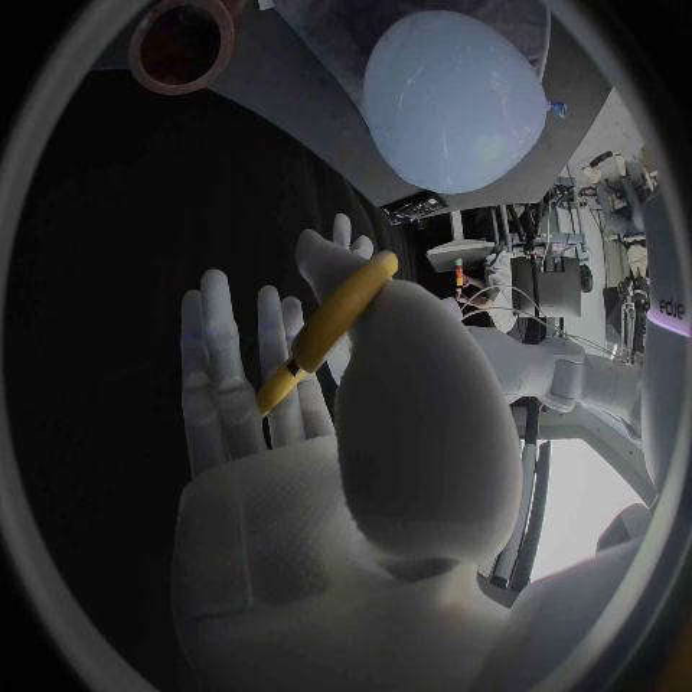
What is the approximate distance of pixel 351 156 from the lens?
339mm

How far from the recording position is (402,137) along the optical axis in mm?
133

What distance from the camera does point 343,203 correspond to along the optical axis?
3.298 feet

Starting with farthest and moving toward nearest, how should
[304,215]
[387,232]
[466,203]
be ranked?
[387,232], [304,215], [466,203]

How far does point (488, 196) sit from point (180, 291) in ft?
3.03

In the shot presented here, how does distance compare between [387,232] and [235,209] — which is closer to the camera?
[235,209]

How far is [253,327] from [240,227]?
0.846ft

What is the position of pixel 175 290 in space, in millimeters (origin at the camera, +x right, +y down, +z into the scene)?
(-406, -108, 364)

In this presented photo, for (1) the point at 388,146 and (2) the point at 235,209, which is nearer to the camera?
(1) the point at 388,146

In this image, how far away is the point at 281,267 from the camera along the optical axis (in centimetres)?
66.6

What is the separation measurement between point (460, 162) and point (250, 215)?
1.976 feet

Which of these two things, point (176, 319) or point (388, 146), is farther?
point (176, 319)

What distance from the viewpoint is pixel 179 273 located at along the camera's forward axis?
368mm

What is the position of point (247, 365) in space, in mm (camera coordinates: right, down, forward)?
(-285, 48, 550)

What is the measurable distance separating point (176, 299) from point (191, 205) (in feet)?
0.67

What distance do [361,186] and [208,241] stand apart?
17.05 inches

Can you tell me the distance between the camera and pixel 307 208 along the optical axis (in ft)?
2.49

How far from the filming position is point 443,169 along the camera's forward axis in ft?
0.46

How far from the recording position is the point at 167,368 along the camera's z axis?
0.35 m

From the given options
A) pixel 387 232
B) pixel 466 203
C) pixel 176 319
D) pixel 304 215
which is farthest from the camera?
pixel 387 232

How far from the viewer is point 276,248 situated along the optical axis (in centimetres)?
63.5

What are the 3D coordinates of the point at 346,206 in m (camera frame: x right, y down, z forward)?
(0.035, -0.652, 1.027)

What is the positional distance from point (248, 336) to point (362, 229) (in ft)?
3.21
